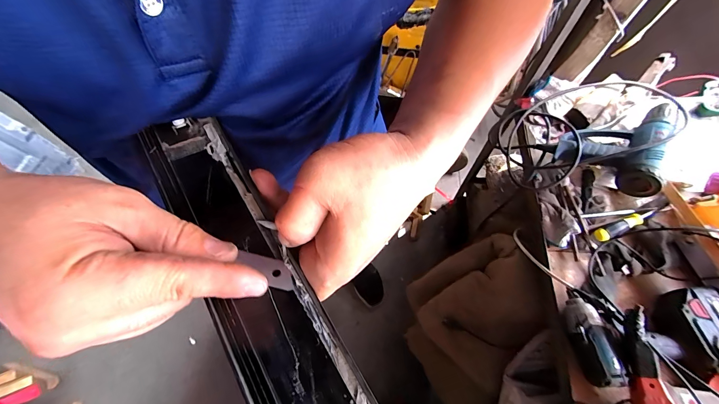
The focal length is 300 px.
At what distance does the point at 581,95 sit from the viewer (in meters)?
0.72

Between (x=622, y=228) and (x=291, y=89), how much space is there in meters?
0.69

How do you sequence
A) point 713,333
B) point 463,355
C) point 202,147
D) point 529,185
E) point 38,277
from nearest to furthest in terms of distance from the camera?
point 38,277 → point 202,147 → point 713,333 → point 529,185 → point 463,355

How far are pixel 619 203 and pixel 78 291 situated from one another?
2.835ft

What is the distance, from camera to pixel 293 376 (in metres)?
0.17

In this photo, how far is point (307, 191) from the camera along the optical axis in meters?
0.17

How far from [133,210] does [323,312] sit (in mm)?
121

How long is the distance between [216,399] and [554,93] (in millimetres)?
1404

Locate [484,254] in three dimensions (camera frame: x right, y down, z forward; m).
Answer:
(0.314, 0.131, 0.763)

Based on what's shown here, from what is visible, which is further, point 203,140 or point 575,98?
point 575,98

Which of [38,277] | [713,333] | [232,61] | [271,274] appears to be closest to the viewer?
[38,277]

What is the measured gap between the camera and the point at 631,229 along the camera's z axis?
59.2 centimetres

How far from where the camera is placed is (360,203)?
0.17 m

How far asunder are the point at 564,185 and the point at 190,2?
0.71 metres

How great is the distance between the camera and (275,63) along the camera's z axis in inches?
7.21

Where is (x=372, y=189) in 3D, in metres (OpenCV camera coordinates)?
(0.007, -0.007, 0.173)

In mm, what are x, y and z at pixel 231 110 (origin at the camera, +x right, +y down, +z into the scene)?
(-93, -67, 221)

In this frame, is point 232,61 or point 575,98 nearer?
point 232,61

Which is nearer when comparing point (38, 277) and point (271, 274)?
point (38, 277)

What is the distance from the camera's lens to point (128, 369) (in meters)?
1.02

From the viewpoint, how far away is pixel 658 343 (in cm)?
49.7

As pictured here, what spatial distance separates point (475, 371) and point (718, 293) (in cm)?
48.2

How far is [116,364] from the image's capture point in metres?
1.01
